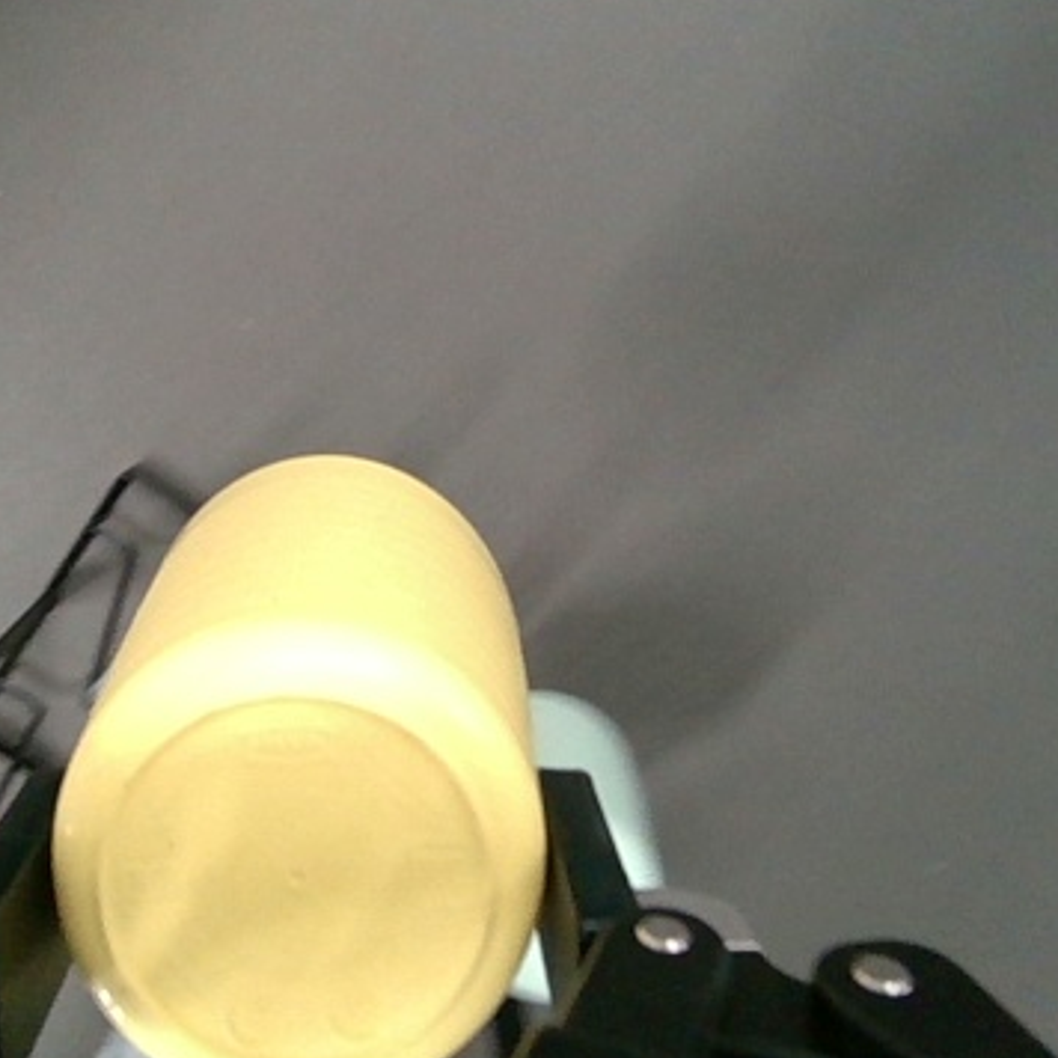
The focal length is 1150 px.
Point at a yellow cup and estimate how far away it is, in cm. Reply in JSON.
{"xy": [304, 830], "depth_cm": 13.0}
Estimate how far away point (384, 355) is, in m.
0.46
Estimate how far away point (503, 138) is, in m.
0.45
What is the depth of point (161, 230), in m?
0.45
